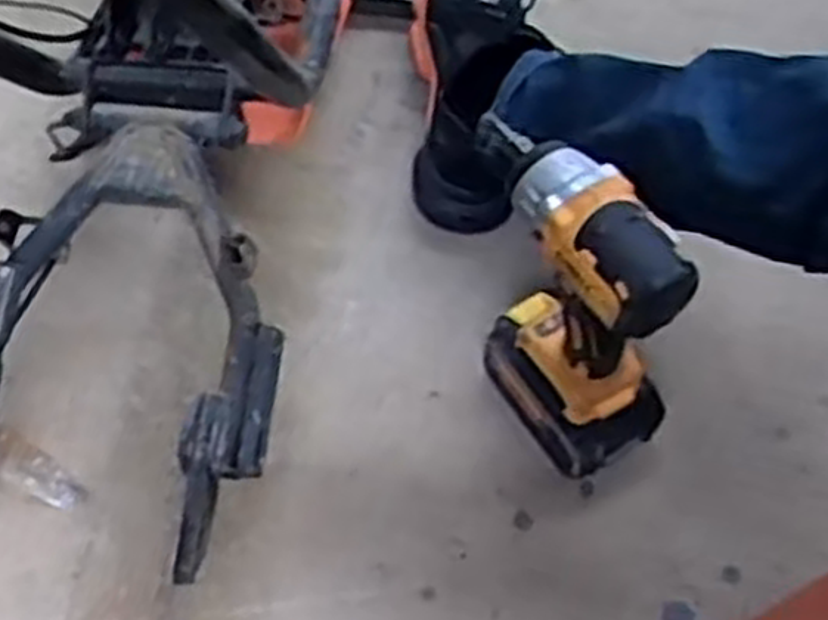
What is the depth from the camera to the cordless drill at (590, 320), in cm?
74.4
